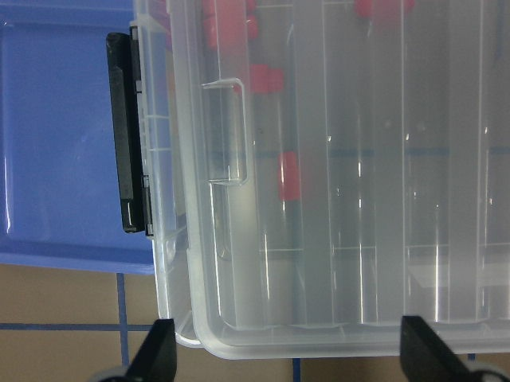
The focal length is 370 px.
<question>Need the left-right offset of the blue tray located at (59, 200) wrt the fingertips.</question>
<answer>left: 277 mm</answer>
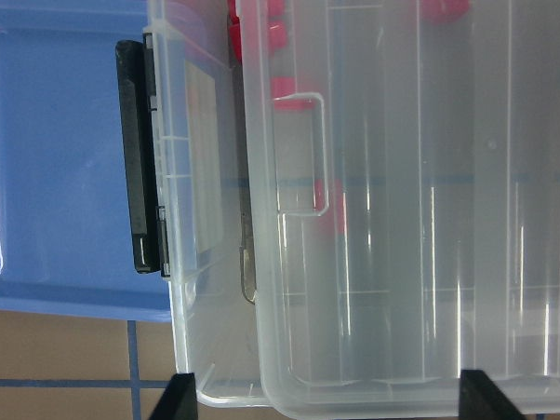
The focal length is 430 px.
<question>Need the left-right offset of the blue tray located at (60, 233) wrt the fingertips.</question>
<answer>left: 277 mm</answer>
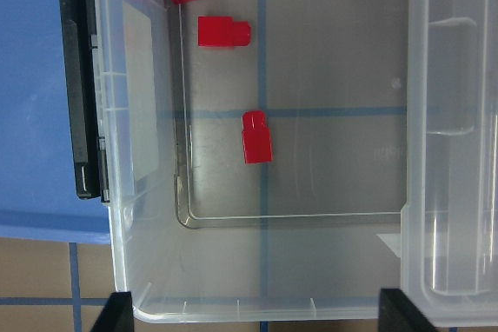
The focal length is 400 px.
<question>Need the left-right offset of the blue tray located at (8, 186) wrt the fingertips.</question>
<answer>left: 279 mm</answer>
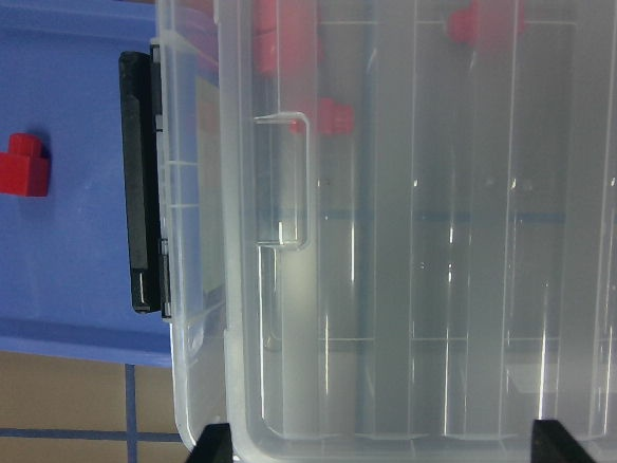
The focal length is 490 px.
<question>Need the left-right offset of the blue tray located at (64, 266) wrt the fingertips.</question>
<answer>left: 291 mm</answer>
